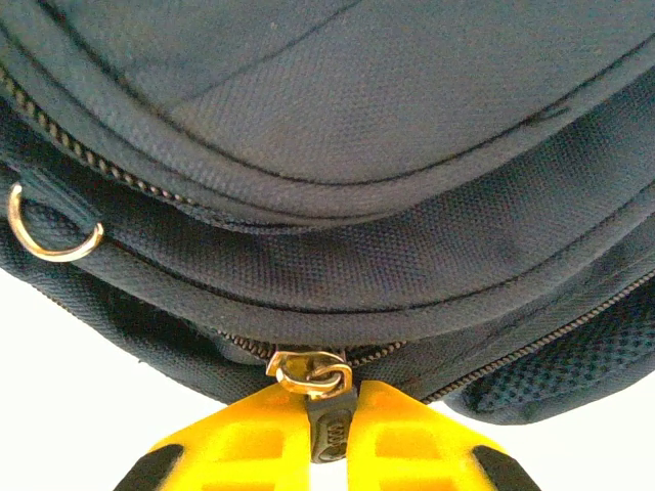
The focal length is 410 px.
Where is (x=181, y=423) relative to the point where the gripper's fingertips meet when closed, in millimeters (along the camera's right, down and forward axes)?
(-55, 30, 57)

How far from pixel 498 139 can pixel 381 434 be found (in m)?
0.054

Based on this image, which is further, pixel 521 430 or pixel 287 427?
pixel 521 430

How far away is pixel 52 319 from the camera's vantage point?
0.464ft

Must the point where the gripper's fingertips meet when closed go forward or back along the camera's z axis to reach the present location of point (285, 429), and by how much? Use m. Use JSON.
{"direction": "back", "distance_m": 0.023}

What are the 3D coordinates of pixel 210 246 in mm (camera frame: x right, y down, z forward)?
(-20, 0, 70)

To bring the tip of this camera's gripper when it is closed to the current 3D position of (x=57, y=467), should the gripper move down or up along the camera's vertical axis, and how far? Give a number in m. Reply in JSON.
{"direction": "down", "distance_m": 0.044}

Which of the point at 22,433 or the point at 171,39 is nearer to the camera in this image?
the point at 171,39

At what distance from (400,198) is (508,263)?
0.028m

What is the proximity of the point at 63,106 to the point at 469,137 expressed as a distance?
0.061 m

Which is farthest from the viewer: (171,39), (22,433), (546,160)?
(22,433)

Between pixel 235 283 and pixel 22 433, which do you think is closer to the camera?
pixel 235 283

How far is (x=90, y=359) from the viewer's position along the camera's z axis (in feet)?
0.474

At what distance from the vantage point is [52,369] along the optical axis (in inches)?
5.61

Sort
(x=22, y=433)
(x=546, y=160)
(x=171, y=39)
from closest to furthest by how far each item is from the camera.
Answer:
(x=171, y=39) < (x=546, y=160) < (x=22, y=433)

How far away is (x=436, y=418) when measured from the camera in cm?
7.2

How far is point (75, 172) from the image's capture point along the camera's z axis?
0.212 feet

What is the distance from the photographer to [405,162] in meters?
0.064

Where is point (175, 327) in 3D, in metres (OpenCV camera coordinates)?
(-0.033, 0.017, 0.087)

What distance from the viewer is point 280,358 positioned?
7.7cm

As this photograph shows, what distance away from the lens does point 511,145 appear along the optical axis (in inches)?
2.65

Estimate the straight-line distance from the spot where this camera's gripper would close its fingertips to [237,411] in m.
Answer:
0.026

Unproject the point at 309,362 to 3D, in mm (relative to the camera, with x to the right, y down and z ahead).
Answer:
(-4, 22, 78)

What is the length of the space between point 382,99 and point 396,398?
2.22 inches

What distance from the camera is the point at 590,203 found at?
7.9 centimetres

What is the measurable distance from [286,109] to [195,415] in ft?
0.428
